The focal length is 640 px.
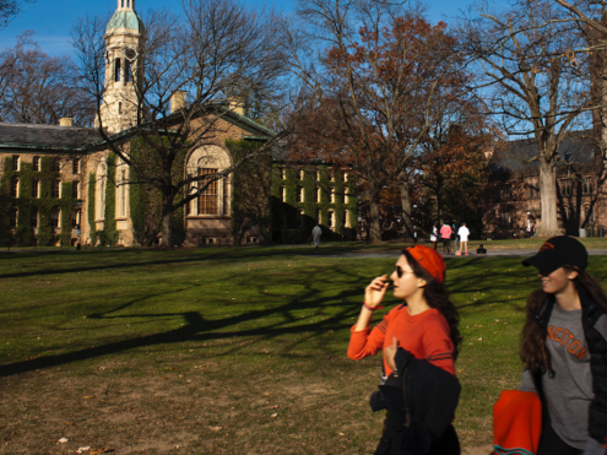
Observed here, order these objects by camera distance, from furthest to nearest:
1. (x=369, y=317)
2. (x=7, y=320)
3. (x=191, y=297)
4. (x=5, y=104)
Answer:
1. (x=5, y=104)
2. (x=191, y=297)
3. (x=7, y=320)
4. (x=369, y=317)

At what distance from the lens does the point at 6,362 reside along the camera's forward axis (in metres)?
8.24

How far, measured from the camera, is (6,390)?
22.5 ft

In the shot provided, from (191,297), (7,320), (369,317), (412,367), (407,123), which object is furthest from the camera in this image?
(407,123)

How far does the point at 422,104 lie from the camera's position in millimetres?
39651

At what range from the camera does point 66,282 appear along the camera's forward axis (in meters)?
18.1

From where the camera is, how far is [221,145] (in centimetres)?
4553

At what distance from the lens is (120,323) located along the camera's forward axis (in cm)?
1138

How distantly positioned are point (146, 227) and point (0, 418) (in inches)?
1495

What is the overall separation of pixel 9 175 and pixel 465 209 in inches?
1743

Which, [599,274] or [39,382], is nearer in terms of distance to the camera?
[39,382]

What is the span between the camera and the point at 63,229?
189 ft

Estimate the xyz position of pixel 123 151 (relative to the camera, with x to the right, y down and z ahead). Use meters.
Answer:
(-12.73, -5.37, 43.90)

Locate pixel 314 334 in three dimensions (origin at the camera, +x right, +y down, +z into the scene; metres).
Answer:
(0.17, 1.70, 10.27)

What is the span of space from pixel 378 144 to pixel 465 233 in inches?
652

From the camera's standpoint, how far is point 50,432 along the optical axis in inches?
218

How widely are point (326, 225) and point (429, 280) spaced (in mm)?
62089

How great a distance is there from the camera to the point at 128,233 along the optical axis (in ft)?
148

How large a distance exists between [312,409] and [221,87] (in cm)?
2923

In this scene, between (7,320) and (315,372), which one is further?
(7,320)

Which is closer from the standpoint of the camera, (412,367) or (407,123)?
(412,367)

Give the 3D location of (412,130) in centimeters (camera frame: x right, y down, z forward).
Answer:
(705, -631, 4160)

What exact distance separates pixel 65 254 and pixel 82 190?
28.6 meters
